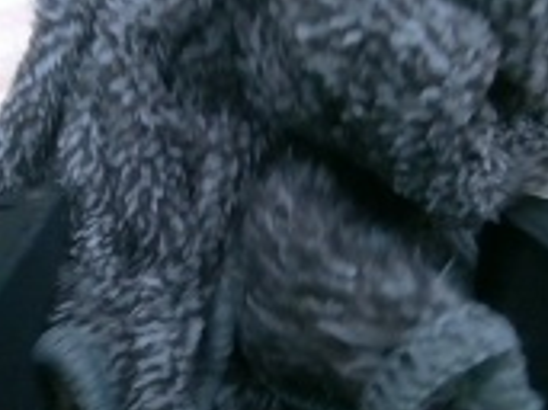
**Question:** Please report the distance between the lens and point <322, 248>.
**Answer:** 3 in

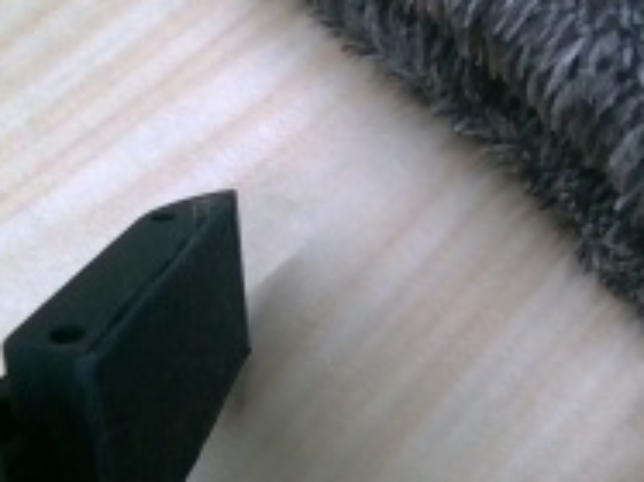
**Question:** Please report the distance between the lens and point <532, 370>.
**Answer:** 4 in

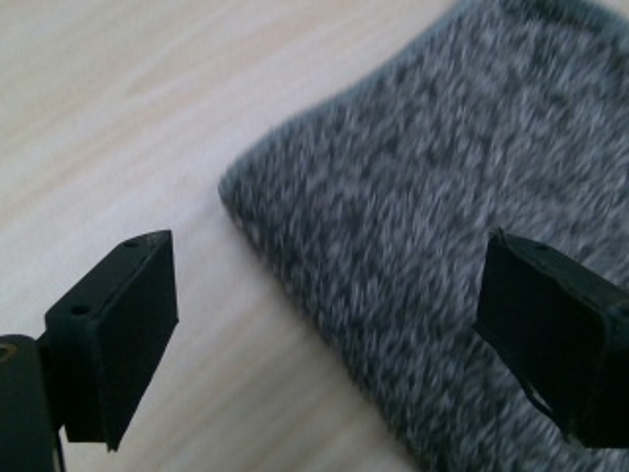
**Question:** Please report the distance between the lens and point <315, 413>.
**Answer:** 5 in

